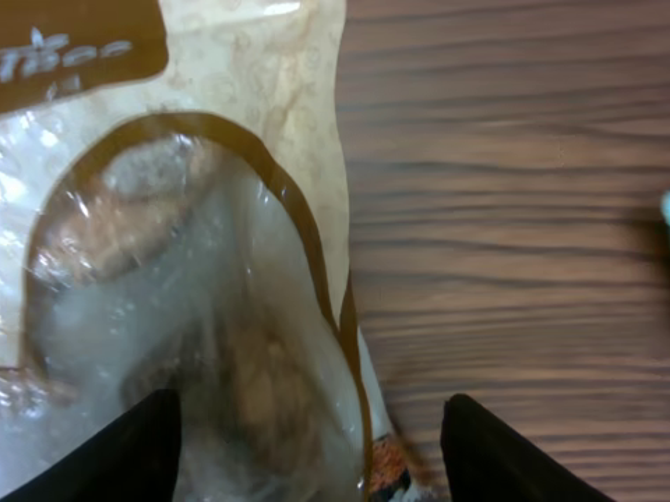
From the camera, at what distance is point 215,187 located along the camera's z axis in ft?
0.389

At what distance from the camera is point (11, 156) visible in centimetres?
11.1

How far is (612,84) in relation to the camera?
13.6 centimetres

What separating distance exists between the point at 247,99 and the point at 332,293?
57 millimetres

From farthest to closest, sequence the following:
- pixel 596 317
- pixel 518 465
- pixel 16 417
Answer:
pixel 596 317, pixel 16 417, pixel 518 465

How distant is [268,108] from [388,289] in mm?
60

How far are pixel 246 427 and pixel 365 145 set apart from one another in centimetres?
8.3

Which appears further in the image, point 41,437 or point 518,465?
point 41,437

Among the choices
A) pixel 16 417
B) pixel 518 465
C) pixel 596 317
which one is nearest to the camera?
pixel 518 465

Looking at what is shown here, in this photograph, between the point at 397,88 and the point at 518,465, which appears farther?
the point at 397,88

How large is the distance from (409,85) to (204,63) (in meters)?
0.057

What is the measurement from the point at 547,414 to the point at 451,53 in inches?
4.27

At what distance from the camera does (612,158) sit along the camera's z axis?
0.137 meters

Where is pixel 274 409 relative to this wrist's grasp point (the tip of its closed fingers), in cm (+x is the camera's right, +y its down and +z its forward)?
(-1.2, 0.8, 2.5)

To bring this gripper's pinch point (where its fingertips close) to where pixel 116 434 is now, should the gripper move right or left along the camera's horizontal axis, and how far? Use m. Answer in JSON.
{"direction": "left", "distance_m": 0.030}

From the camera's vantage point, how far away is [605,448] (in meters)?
0.138

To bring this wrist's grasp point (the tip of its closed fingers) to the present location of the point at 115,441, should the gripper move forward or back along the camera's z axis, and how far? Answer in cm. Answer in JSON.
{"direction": "back", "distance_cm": 2.6}

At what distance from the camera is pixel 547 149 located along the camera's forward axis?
13.4 cm

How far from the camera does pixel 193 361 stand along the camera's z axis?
0.386ft

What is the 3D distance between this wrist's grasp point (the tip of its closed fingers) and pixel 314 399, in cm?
2.6

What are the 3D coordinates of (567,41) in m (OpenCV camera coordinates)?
(0.068, -0.061, 0.134)

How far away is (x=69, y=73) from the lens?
11.4 cm

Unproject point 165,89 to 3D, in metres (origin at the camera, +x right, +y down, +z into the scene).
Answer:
(-0.045, -0.043, 0.117)

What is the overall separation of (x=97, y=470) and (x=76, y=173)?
0.081m

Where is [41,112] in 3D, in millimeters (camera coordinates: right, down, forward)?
(-76, -36, 113)

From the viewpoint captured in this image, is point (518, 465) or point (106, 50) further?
point (106, 50)

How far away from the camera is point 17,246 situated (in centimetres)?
11.1
